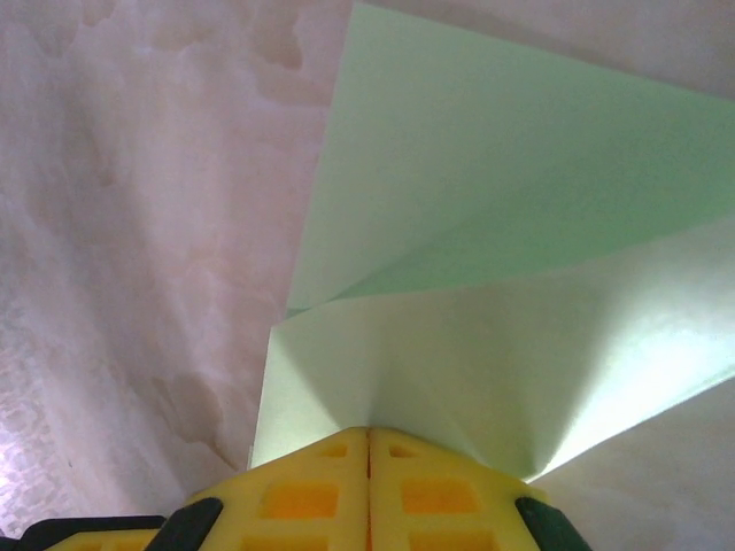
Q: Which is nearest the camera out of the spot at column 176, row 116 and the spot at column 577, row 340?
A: The spot at column 577, row 340 is in front.
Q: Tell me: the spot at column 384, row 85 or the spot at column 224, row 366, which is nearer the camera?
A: Looks like the spot at column 384, row 85.
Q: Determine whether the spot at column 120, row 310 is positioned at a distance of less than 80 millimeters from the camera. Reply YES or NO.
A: NO
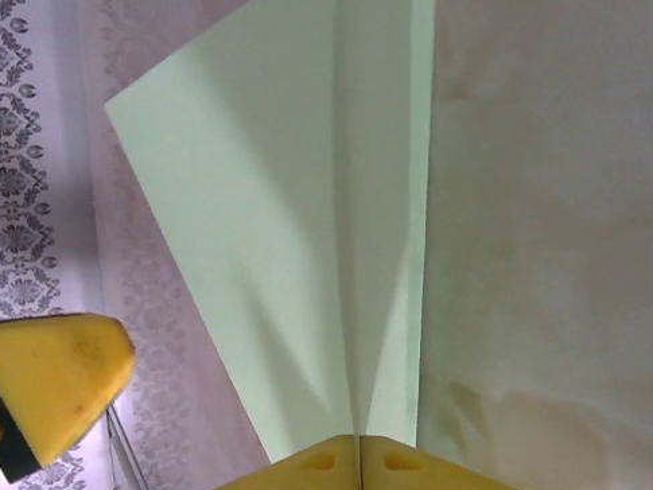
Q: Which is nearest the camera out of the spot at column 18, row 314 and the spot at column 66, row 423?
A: The spot at column 66, row 423 is in front.
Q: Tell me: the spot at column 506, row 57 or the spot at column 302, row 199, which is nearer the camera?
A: Looks like the spot at column 506, row 57.
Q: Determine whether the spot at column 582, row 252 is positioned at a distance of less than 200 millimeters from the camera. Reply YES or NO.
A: YES
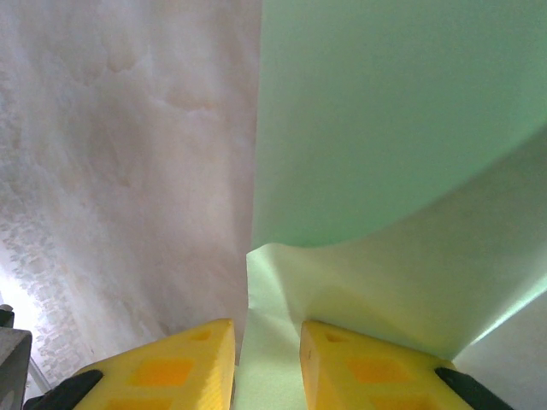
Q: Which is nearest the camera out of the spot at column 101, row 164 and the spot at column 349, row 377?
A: The spot at column 349, row 377 is in front.
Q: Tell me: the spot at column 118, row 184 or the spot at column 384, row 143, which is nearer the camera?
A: Looks like the spot at column 384, row 143.
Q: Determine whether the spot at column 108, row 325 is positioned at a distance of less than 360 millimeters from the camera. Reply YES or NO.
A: YES
